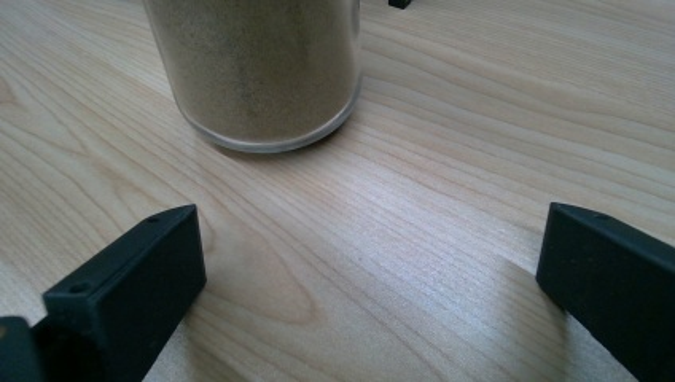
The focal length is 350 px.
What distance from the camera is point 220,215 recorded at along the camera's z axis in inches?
5.09

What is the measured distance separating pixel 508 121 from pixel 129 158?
168 mm

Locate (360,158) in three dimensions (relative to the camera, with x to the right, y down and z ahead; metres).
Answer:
(0.010, -0.014, 0.145)

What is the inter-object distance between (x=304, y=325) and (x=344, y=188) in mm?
54

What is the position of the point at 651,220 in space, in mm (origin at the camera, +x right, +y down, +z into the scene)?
(116, 11, 127)

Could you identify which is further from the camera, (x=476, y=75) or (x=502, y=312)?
(x=476, y=75)

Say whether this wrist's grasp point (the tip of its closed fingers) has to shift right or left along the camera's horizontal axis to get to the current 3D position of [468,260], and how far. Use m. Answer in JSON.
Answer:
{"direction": "right", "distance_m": 0.037}

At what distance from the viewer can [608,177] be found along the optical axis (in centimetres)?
13.8

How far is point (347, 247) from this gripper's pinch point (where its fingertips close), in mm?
17

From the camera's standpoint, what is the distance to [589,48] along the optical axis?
7.47 inches

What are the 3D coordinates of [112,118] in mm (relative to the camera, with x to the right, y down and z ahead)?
(-104, -34, 160)

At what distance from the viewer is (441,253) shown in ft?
0.40

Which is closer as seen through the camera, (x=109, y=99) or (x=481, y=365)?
(x=481, y=365)

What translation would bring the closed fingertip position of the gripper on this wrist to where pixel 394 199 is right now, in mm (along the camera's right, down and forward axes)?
(13, -3, 21)

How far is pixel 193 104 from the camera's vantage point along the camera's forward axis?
0.13 metres

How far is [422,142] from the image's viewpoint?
15.0 centimetres

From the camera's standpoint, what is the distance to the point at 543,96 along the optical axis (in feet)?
0.55

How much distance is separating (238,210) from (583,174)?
0.14 metres

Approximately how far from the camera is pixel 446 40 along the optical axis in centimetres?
19.5

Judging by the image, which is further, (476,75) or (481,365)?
(476,75)

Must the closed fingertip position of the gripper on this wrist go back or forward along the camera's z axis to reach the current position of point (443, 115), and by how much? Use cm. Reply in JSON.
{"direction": "forward", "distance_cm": 4.8}

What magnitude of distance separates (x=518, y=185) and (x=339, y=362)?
0.10 m

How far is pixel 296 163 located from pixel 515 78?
12.0 centimetres

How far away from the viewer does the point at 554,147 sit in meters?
0.15

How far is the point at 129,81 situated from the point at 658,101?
0.26 m
